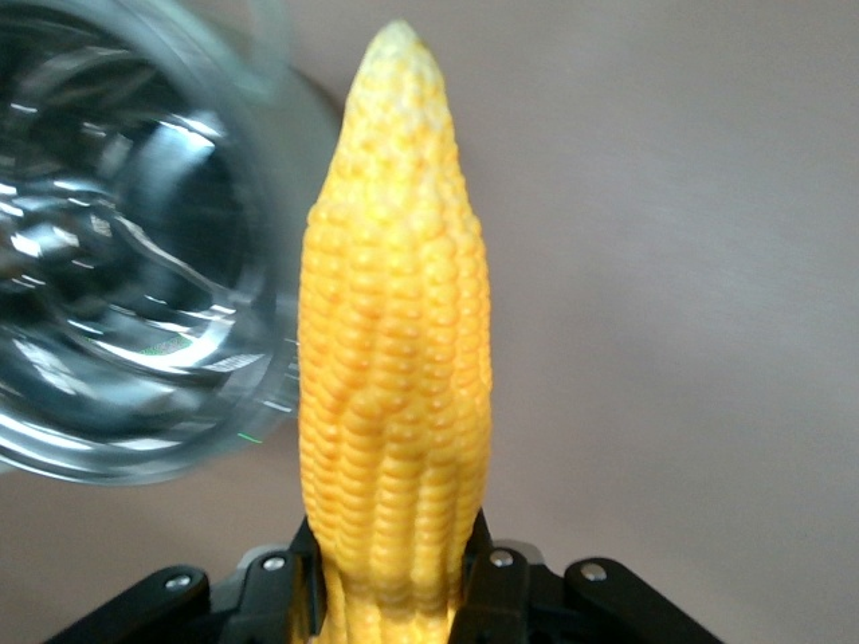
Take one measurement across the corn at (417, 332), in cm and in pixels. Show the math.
True size ≈ 3.8 cm
Endpoints: (299, 332), (487, 332)
Size in the image = 487 - 299 = 188 px
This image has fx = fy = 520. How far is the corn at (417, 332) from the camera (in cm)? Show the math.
Distance = focal length · true size / size in the image = 520 · 3.8 / 188 = 10.5 cm
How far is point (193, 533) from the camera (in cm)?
45.3
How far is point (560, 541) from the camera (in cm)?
41.1
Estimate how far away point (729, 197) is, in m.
0.314
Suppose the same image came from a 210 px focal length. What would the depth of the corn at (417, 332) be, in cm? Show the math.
Distance = focal length · true size / size in the image = 210 · 3.8 / 188 = 4.2 cm
